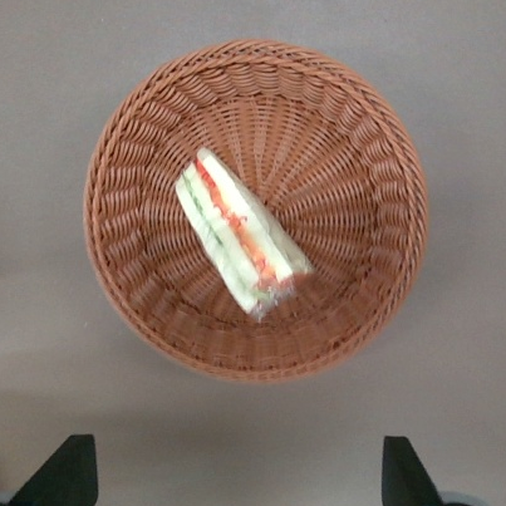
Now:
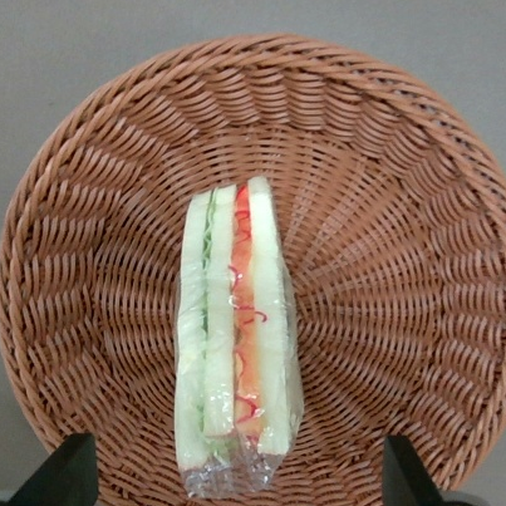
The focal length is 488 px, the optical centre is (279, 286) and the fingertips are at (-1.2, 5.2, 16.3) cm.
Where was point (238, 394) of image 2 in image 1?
[254, 262]
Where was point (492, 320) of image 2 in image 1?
[399, 183]
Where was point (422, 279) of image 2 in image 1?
[353, 170]
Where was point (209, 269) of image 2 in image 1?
[205, 214]
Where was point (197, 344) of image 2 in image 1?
[220, 252]
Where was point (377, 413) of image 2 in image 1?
[349, 270]
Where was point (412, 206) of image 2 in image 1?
[331, 125]
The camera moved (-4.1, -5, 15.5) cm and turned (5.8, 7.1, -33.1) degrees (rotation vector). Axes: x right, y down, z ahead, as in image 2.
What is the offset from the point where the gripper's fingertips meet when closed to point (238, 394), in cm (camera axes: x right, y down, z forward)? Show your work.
In image 1: (254, 262)
Lens distortion: small
Corrected for the turn = (254, 262) rotated by (-5.8, -7.1, 33.1) degrees = (200, 282)
Disparity in y = 282 - 394 = -112 px
Pixels from centre = 282 - 286 = -4 px
Depth = (focal length * move down - pixels from centre * move ahead) / disparity = (488 * (-5) - (-4) * 15.5) / (-112) = (-2440 - (-62)) / (-112) = -2378 / (-112) = 21.2 cm
Right of the camera = (x - centre x) * depth / focal length = (238 - 279) * 21.2 / 488 = -1.8 cm
Down from the camera = (y - centre y) * depth / focal length = (394 - 286) * 21.2 / 488 = 4.7 cm
Offset = (right, down, depth) - fingertips = (-1.8, 4.7, 21.2) - (-1.2, 5.2, 16.3) = (-0.6, -0.5, 4.9) cm
Between the fingers? no
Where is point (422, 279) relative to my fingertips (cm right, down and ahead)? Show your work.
In image 1: (353, 170)
Lens distortion: small
Corrected for the turn = (353, 170) rotated by (-5.8, -7.1, 33.1) degrees = (330, 260)
Disparity in x = 330 - 422 = -92 px
Pixels from centre = 330 - 279 = 51 px
Depth = (focal length * move right - pixels from centre * move ahead) / disparity = (488 * (-4.1) - 51 * 15.5) / (-92) = (-2000.8 - 790.5) / (-92) = -2791.3 / (-92) = 30.3 cm
Right of the camera = (x - centre x) * depth / focal length = (422 - 279) * 30.3 / 488 = 8.9 cm
Down from the camera = (y - centre y) * depth / focal length = (279 - 286) * 30.3 / 488 = -0.4 cm
Offset = (right, down, depth) - fingertips = (8.9, -0.4, 30.3) - (-1.2, 5.2, 16.3) = (10.1, -5.6, 14.0) cm
Between the fingers? no
